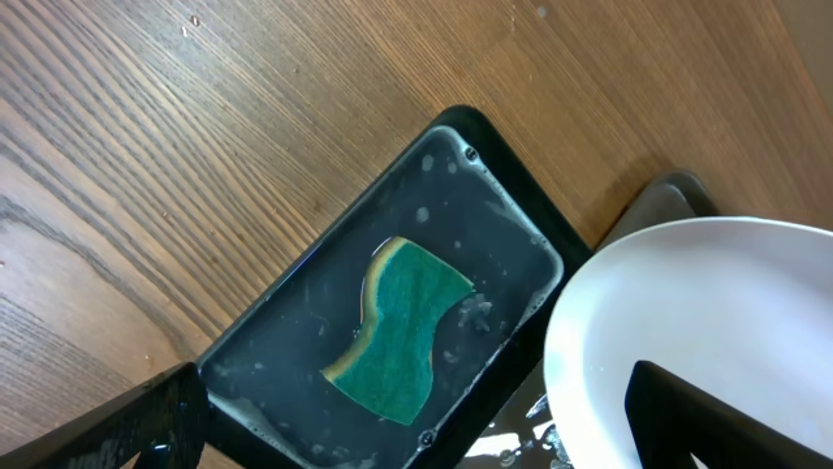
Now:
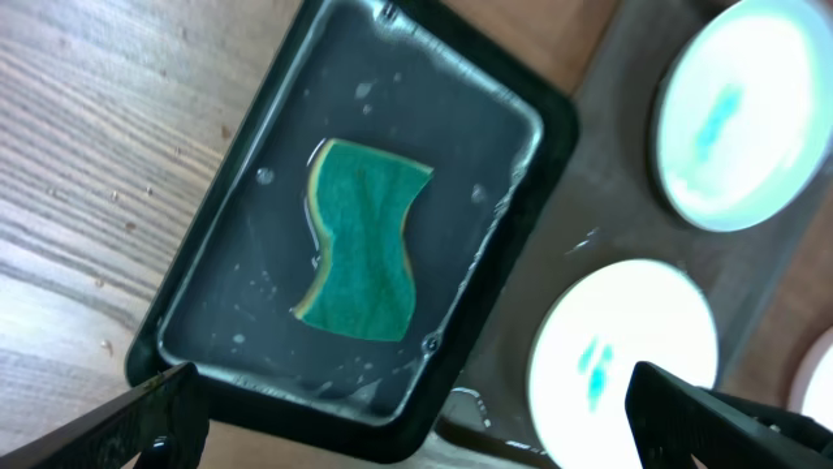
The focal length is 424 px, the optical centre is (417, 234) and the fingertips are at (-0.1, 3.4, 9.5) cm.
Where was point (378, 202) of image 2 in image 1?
[425, 299]
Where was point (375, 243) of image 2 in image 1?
[412, 332]
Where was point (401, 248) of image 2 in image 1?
[431, 342]
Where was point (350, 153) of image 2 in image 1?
[418, 253]
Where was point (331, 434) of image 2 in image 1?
out of view
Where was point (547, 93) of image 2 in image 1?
[573, 245]
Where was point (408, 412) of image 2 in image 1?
out of view
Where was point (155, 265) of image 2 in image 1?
[220, 299]
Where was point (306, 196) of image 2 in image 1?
[365, 278]
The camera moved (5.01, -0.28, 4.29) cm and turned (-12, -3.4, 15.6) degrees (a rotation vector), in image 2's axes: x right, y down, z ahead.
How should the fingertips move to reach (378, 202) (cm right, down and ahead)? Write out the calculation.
In image 1: (425, 299)
Lens distortion: small
Without the rotation = (425, 299) rotated by (12, 3.4, -15.6) degrees = (455, 203)
Parallax in x = 455 − 378 = 77 px
Pixels from centre = 455 − 417 = 38 px
Depth = (focal length × move right − pixels from centre × move ahead) ÷ parallax = (424 × 5.01 − 38 × 4.29) ÷ 77 = (2124.24 − 163.02) ÷ 77 = 1961.22 ÷ 77 = 25.5 cm
Right of the camera = (x − centre x) × depth ÷ focal length = (378 − 417) × 25.5 ÷ 424 = -2.3 cm
Down from the camera = (y − centre y) × depth ÷ focal length = (202 − 234) × 25.5 ÷ 424 = -1.9 cm
Offset = (right, down, depth) − fingertips = (-2.3, -1.9, 25.5) − (-0.1, 3.4, 9.5) = (-2.2, -5.3, 16.0) cm
Would closing now pinch that exact spot? no
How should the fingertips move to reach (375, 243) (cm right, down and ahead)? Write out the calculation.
In image 1: (412, 332)
Lens distortion: small
Without the rotation = (412, 332) rotated by (12, 3.4, -15.6) degrees = (451, 237)
Parallax in x = 451 − 375 = 76 px
Pixels from centre = 451 − 417 = 34 px
Depth = (focal length × move right − pixels from centre × move ahead) ÷ parallax = (424 × 5.01 − 34 × 4.29) ÷ 76 = (2124.24 − 145.86) ÷ 76 = 1978.38 ÷ 76 = 26.0 cm
Right of the camera = (x − centre x) × depth ÷ focal length = (375 − 417) × 26.0 ÷ 424 = -2.6 cm
Down from the camera = (y − centre y) × depth ÷ focal length = (243 − 234) × 26.0 ÷ 424 = 0.6 cm
Offset = (right, down, depth) − fingertips = (-2.6, 0.6, 26.0) − (-0.1, 3.4, 9.5) = (-2.5, -2.8, 16.5) cm
Would closing now pinch that exact spot? no
